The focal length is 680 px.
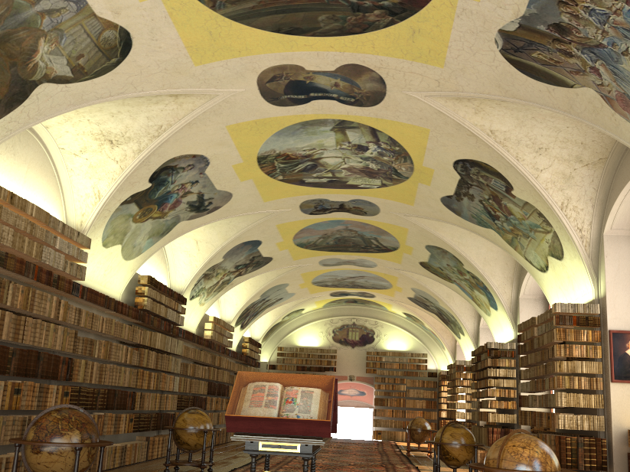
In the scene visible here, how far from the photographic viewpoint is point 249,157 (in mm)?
16052

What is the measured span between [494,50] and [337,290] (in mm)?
24965

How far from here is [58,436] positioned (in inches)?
329

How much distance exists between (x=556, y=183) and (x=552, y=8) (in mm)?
5304

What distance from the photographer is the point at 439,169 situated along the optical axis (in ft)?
51.5

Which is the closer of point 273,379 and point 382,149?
point 273,379

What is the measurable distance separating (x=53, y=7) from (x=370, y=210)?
12.6 meters

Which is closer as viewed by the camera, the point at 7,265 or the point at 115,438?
the point at 7,265

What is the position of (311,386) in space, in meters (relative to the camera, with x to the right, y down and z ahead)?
(-0.04, 1.86, 8.35)

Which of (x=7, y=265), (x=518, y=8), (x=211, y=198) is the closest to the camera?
(x=518, y=8)

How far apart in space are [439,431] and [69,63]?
10374 mm

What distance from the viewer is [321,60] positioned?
1195 cm

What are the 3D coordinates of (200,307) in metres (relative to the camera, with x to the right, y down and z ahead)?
(-4.20, 2.64, 24.79)

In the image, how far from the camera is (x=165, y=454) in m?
18.7

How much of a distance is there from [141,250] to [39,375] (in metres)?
5.73

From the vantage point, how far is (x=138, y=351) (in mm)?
17827

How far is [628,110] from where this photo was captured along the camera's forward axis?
9.51 meters

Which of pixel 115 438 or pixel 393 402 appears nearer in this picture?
pixel 115 438

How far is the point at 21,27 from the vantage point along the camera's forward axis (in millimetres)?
9298

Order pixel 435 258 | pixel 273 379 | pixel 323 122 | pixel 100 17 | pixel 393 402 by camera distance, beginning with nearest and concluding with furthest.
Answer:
1. pixel 273 379
2. pixel 100 17
3. pixel 323 122
4. pixel 435 258
5. pixel 393 402

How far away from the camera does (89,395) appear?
14.5 m

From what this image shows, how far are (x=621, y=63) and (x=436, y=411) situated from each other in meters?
30.4

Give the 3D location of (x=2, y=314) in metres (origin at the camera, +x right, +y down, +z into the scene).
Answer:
(-5.12, 1.28, 11.10)
